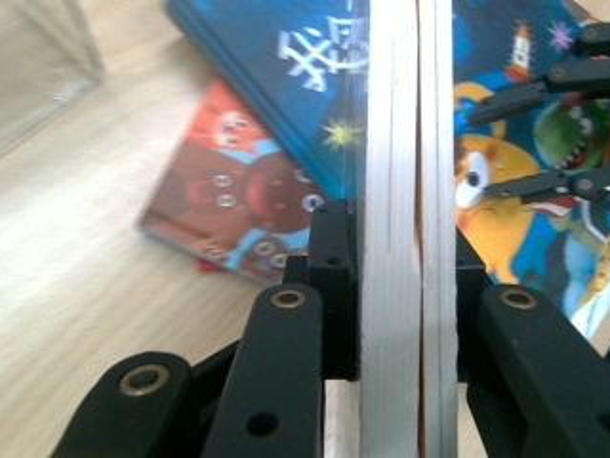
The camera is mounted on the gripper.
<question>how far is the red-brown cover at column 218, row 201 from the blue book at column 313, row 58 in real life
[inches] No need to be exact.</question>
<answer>3 inches</answer>
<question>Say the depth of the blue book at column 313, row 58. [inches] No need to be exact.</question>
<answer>8 inches</answer>
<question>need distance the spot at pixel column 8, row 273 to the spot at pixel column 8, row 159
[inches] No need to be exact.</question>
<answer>2 inches</answer>
